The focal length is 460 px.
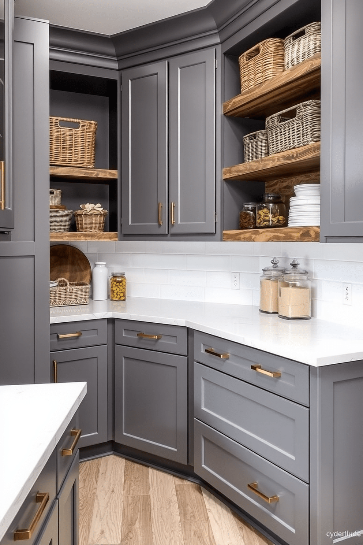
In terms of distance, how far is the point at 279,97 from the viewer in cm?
234

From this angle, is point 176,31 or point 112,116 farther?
point 112,116

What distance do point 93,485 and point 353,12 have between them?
2.54 meters

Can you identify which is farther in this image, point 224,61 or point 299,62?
point 224,61

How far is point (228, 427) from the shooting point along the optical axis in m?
2.15

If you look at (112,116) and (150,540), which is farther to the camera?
(112,116)

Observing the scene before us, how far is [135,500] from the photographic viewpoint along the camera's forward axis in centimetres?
234

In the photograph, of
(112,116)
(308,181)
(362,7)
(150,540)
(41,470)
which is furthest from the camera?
(112,116)

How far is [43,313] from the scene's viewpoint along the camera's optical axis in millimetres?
2221

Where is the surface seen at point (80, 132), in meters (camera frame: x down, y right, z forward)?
(-0.87, -0.63, 2.84)

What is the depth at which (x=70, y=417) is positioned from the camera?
124 centimetres

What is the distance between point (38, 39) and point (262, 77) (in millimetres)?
1092

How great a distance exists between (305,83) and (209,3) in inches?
29.0

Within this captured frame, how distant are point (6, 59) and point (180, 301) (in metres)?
2.05

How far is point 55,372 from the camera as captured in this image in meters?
2.58

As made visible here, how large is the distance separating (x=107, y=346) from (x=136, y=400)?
364mm

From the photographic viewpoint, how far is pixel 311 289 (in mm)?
2506

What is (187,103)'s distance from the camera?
2.63 m

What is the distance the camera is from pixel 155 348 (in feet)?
8.48

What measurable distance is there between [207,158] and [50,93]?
125cm

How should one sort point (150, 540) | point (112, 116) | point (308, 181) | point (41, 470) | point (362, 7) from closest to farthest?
1. point (41, 470)
2. point (362, 7)
3. point (150, 540)
4. point (308, 181)
5. point (112, 116)

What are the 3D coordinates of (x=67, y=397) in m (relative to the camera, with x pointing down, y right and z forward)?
(0.36, -0.33, 1.32)

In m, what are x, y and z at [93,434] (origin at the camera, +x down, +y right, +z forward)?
(0.97, -0.52, 2.72)
